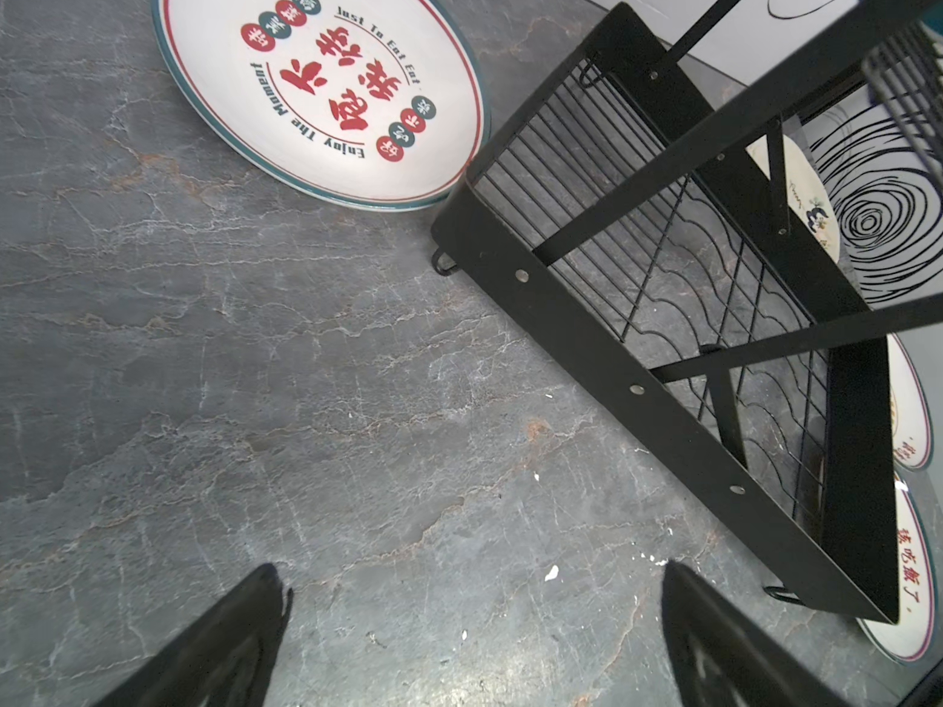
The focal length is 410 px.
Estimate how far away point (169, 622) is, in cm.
16.7
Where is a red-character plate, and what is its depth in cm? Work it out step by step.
Pixel: (327, 74)
Opposite edges: (185, 95), (482, 95)
Apparent size = 482 - 185 = 297 px
Physical size ≈ 18.9 cm
Depth = focal length × physical size / apparent size = 410 × 18.9 / 297 = 26.1 cm
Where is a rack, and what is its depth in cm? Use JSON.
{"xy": [727, 402], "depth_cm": 22.7}
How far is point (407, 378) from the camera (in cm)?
24.2
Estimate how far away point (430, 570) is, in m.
0.220
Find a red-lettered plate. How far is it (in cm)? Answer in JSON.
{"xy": [904, 640], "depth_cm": 38.5}
